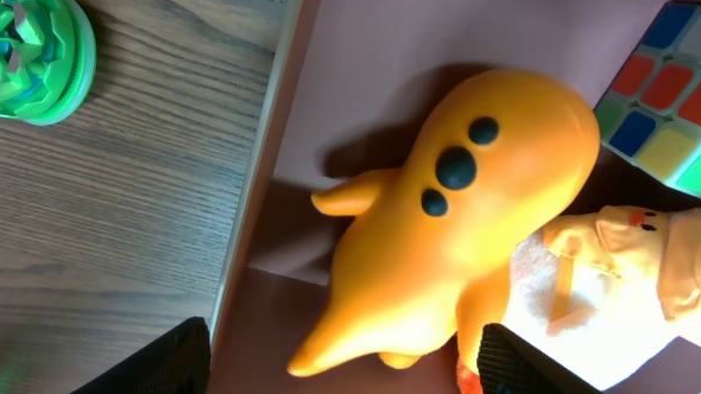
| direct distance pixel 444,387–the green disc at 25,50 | 9 in |
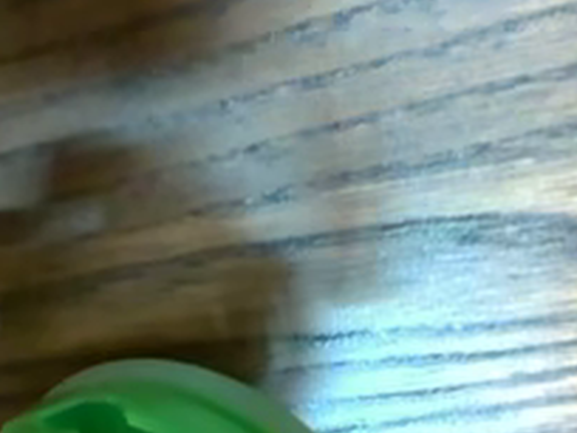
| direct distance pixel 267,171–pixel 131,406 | 1 in |
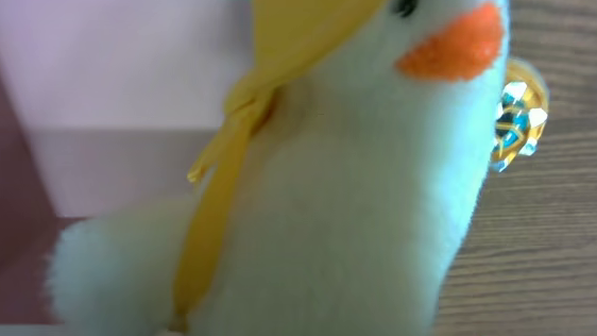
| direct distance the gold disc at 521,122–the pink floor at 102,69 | 8 in |
